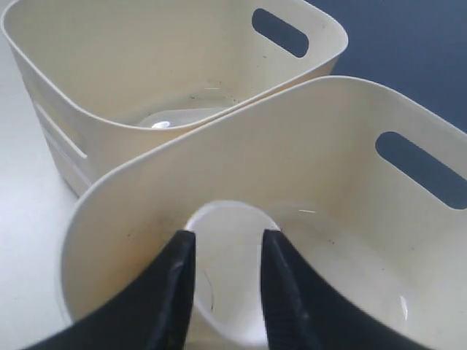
Query: Could you tell me how far to the left or right the bin at pixel (328, 146) is from the fingers in m?
Result: Right: 0.08 m
Query: How far forward is the bin at pixel (328, 146), measured from the fingertips along where the gripper points in m?
Result: 0.18 m
